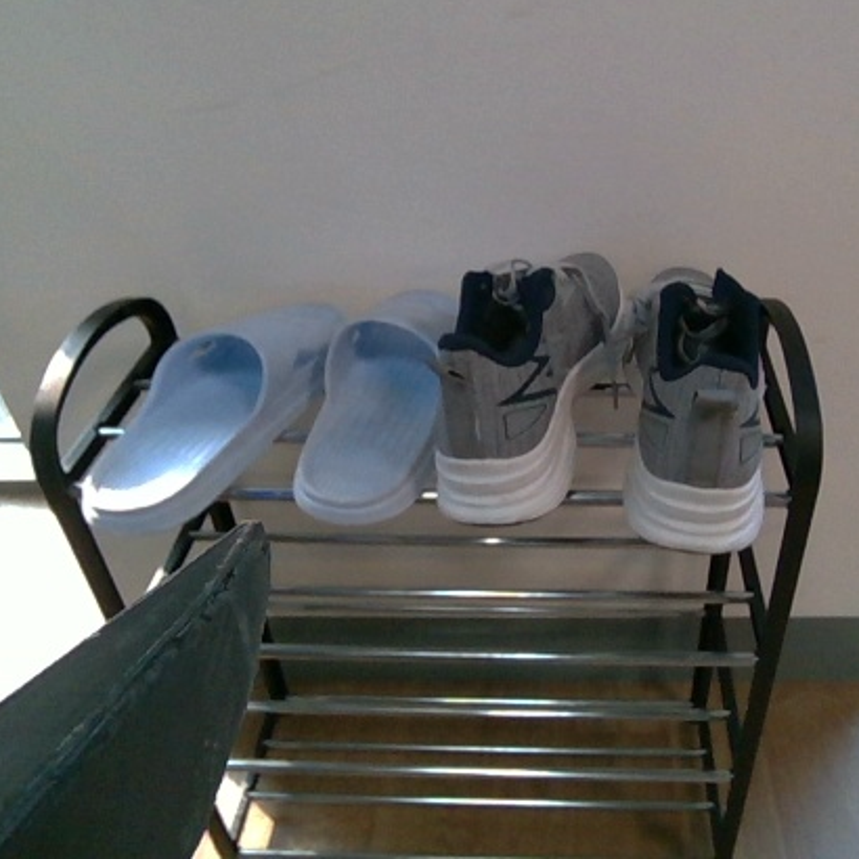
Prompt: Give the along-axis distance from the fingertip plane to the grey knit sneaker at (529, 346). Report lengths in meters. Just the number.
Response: 0.311

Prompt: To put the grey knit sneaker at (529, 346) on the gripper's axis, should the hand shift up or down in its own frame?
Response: down

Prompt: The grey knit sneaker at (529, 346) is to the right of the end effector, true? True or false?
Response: false

